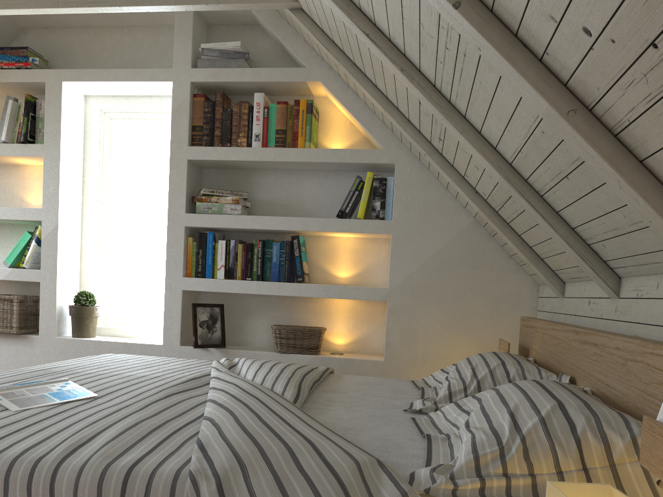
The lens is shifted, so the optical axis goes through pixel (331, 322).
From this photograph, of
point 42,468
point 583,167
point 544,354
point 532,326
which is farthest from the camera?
point 532,326

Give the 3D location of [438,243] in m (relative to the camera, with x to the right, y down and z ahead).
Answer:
(0.50, -0.37, 2.68)

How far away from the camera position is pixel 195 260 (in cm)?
291

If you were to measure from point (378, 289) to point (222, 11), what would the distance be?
1592 millimetres

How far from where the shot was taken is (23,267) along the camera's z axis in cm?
306

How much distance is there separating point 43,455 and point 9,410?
0.36 m

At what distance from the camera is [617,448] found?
3.12 ft

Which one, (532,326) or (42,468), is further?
(532,326)

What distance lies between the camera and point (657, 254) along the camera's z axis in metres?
1.22

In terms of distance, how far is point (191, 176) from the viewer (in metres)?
2.91

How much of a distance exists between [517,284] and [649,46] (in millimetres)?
1959

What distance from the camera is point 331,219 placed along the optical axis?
2751 millimetres

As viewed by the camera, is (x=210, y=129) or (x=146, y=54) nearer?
(x=210, y=129)

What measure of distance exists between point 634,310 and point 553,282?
72 cm

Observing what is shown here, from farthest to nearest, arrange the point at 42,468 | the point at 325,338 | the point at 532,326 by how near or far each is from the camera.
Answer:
the point at 325,338 > the point at 532,326 > the point at 42,468

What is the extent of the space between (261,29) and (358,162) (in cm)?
94

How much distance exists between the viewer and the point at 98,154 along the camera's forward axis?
10.5 ft

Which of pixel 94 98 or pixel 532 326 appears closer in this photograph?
pixel 532 326

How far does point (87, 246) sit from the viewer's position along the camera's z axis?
10.4ft

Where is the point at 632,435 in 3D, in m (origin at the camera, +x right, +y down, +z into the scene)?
(0.50, 0.19, 0.95)

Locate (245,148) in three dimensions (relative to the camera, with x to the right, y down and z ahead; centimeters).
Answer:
(-42, -86, 280)

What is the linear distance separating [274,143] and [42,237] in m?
1.32

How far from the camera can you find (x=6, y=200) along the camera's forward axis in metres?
3.23
